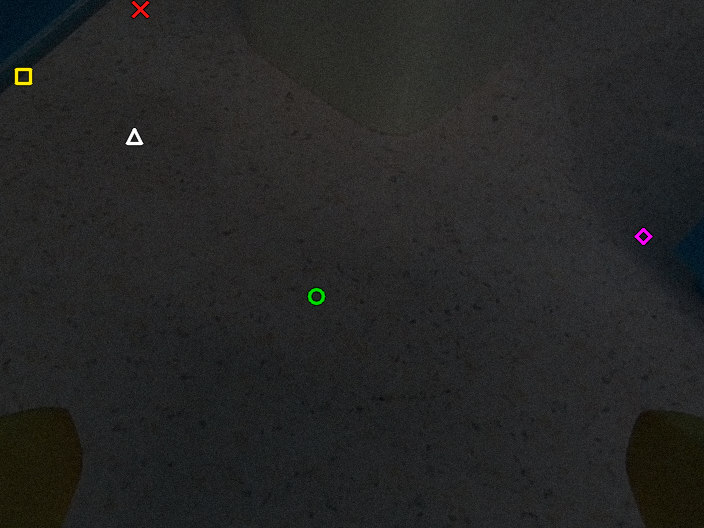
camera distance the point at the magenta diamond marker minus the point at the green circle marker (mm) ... 33
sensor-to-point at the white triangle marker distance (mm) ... 248
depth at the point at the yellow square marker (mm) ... 261
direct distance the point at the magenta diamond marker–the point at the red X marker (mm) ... 283
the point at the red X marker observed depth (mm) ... 298
